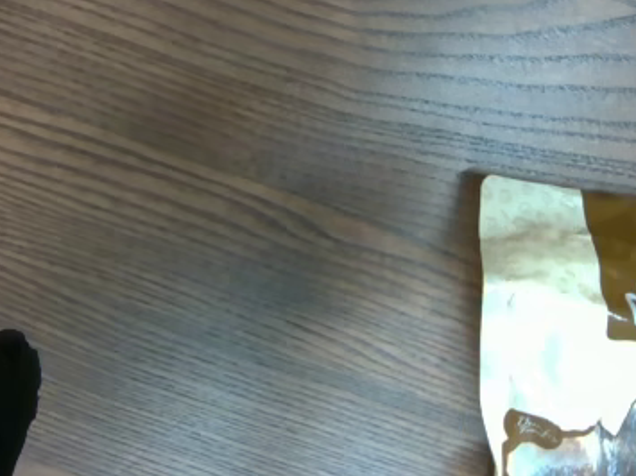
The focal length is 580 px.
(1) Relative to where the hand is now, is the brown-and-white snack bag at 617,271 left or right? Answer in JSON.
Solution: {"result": "right"}
